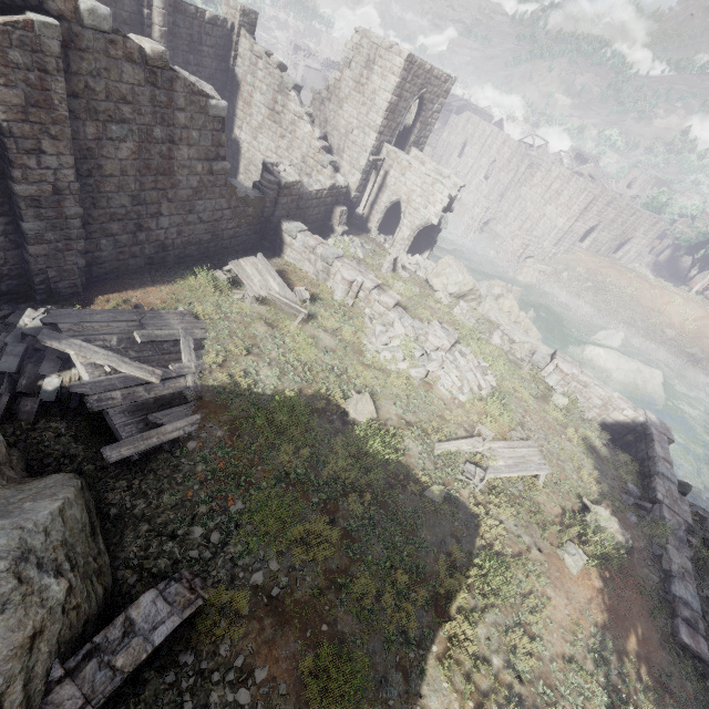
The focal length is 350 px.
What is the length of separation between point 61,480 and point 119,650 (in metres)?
3.16

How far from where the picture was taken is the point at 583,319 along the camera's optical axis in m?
34.4

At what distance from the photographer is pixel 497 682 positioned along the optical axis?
7012 millimetres

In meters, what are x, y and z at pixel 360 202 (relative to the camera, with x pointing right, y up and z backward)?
(0.44, 10.94, -25.47)

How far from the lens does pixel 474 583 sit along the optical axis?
837 centimetres

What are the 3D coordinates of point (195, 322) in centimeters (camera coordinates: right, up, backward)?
(-520, 103, -1160)

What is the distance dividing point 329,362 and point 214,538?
6656 millimetres

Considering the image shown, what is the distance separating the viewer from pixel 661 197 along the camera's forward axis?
55938mm

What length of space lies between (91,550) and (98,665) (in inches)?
69.9

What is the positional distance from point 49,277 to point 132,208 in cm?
316

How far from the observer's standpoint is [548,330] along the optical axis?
30.8 meters

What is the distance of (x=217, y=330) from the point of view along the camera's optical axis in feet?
39.1

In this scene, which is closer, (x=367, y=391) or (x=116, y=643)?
(x=116, y=643)

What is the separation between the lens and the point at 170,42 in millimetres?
17172

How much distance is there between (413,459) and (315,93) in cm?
2531

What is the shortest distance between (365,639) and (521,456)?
731 cm

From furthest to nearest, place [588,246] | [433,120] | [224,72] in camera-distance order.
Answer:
[588,246] → [433,120] → [224,72]

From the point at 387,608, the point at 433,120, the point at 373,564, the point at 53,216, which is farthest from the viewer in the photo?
the point at 433,120

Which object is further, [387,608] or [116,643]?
[387,608]

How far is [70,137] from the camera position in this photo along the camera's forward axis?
8.56 meters

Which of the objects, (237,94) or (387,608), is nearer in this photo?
(387,608)

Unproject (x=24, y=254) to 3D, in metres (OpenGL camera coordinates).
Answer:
(-8.88, 2.70, -9.55)

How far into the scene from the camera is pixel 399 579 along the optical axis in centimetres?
771
